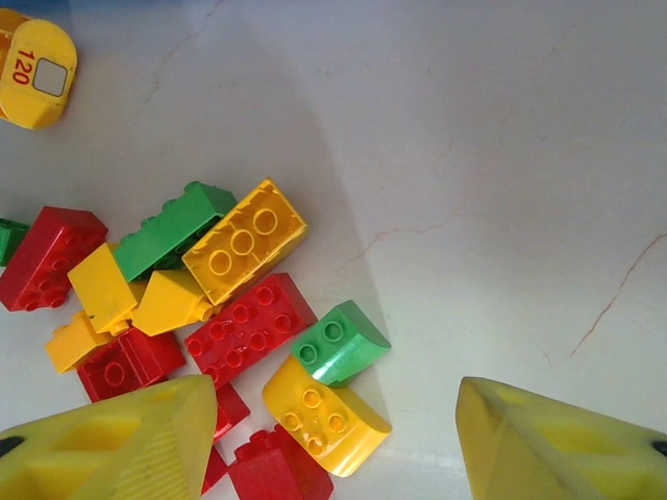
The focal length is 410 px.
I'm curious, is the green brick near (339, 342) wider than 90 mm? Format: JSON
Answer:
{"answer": false}
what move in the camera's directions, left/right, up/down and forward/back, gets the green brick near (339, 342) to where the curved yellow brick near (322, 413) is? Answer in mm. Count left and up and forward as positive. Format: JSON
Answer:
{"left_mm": 8, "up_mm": -36, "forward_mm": 11}
